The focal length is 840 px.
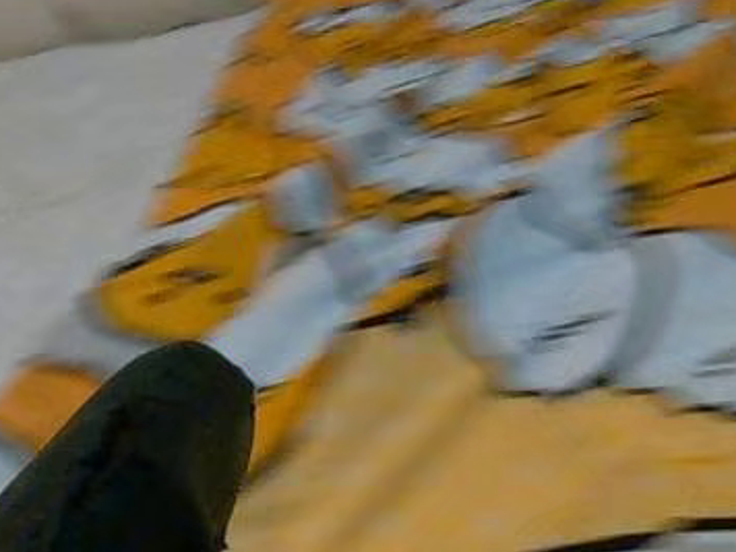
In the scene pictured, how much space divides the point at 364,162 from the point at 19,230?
0.279m

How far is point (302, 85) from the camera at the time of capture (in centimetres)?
82.0

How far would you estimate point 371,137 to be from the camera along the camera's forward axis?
2.139ft

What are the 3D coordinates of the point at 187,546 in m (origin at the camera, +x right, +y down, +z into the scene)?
(-0.017, 0.025, 0.080)

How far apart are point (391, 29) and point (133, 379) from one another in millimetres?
887

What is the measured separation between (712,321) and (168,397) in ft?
1.090

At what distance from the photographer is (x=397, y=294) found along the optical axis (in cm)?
40.0

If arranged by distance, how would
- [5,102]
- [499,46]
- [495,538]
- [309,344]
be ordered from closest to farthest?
[495,538], [309,344], [499,46], [5,102]

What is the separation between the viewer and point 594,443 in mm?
318

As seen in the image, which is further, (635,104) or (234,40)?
(234,40)

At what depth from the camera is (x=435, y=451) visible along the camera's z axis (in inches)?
12.77

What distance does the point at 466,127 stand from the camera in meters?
0.639

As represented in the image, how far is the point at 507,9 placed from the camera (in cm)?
92.9

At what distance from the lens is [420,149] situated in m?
0.615

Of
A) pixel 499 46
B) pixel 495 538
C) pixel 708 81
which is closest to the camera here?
pixel 495 538

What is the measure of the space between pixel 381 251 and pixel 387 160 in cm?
15.3

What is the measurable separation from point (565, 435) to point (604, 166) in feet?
0.763

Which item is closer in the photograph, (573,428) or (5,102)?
(573,428)

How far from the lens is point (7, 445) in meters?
0.433

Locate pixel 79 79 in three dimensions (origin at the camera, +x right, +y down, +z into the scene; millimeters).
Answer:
(-331, -226, 1032)

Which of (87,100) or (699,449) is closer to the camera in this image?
(699,449)

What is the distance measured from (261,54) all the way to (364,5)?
0.580 ft

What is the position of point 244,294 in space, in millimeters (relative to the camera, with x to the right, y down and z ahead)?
(-67, 11, 482)
